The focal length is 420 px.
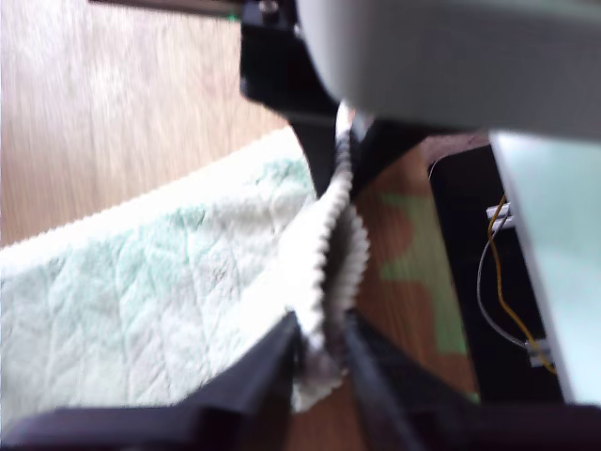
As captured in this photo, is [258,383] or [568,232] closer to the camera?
[258,383]

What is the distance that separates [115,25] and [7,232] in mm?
138

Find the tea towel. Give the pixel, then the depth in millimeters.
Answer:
(161, 292), 208 millimeters

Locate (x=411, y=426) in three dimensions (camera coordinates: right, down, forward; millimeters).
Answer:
(17, 32, 69)

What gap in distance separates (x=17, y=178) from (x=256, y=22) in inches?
8.59

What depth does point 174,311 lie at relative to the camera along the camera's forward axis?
205 millimetres

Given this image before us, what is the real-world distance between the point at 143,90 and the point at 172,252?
95mm

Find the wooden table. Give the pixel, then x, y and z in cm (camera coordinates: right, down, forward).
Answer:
(114, 104), at (-10.9, -7.1, 24.0)

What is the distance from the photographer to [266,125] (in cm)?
21.3

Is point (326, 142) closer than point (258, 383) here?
No

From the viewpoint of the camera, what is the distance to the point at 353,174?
6.57 inches

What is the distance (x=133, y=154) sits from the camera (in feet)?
0.76

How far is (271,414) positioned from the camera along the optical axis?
0.09 metres

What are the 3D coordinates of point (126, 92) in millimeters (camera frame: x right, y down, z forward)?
(-101, -77, 240)

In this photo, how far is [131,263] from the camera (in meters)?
0.21

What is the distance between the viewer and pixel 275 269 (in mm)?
196

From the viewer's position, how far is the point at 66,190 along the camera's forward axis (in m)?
0.24

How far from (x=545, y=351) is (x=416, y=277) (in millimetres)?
629

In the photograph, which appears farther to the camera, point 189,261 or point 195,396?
point 189,261
